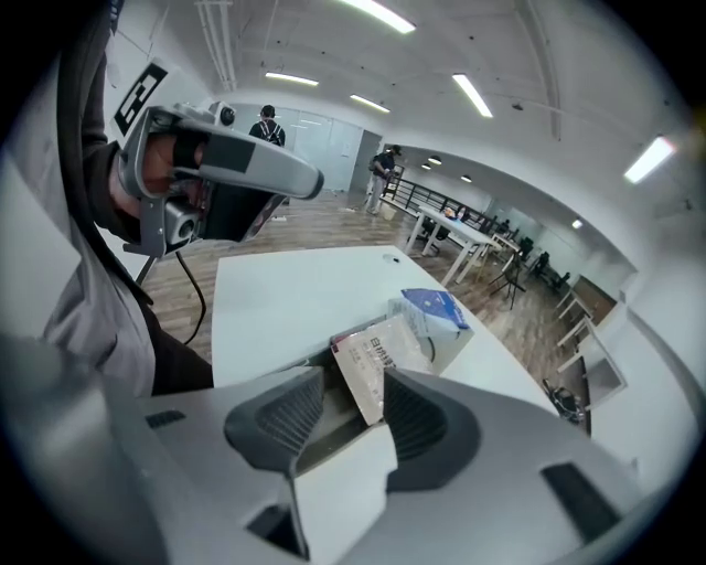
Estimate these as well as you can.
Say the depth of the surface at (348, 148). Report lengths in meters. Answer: 4.45 m.
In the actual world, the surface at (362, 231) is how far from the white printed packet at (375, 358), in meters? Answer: 2.84 m.
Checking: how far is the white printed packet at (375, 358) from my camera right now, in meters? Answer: 0.18 m.
